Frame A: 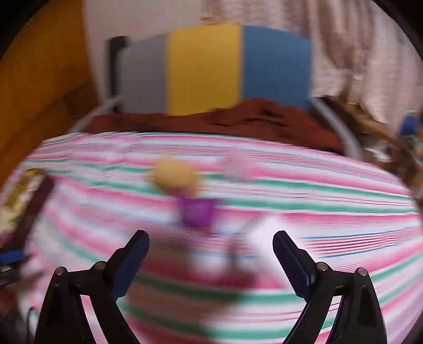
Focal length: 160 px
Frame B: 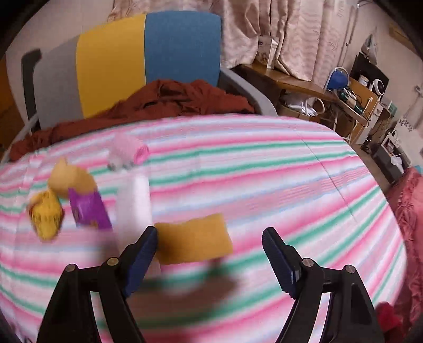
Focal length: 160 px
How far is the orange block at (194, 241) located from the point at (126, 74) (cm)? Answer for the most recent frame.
About 78.9 cm
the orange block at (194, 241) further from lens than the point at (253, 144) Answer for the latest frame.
No
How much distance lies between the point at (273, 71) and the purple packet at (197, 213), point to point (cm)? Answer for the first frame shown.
About 76.0 cm
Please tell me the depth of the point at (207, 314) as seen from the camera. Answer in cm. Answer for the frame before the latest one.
About 12.8 cm
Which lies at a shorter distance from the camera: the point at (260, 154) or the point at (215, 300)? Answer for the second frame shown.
The point at (215, 300)
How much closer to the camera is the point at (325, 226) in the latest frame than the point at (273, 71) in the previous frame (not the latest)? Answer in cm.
38.6 cm
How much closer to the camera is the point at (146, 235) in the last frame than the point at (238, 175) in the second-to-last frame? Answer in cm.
14.4 cm
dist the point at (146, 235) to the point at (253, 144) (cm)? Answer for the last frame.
About 24.7 cm
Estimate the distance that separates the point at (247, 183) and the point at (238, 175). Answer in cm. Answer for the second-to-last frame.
About 1.9 cm
